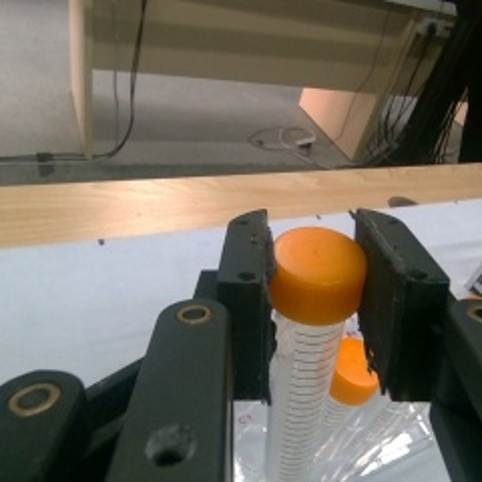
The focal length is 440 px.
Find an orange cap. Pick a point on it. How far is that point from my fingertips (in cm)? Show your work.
Where the fingertips would meet: pixel (305, 249), depth ≈ 11.2 cm
Orange cap: pixel (322, 266), depth ≈ 9.6 cm
Forward = object depth − fingertip depth = 9.6 − 11.2 = -1.6 cm
Right of the fingertips ≈ 0.2 cm
Down from the fingertips ≈ 0.3 cm
Distance = √(forward² + right² + down²) = √((-1.6)² + 0.2² + 0.3²) = 1.6 cm
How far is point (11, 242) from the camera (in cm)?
33.4
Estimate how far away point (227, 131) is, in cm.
195.3
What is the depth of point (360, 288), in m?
0.097
